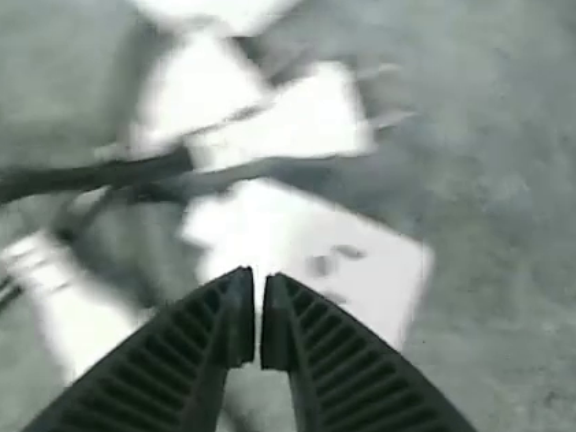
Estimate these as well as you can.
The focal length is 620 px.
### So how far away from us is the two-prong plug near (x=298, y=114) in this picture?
146 mm.

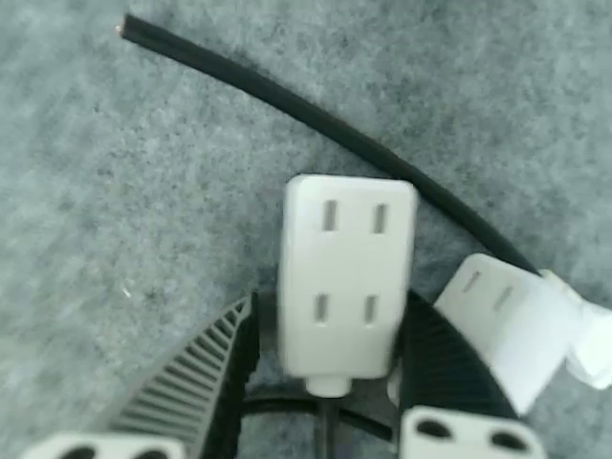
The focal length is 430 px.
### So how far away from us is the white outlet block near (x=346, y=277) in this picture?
101 mm.

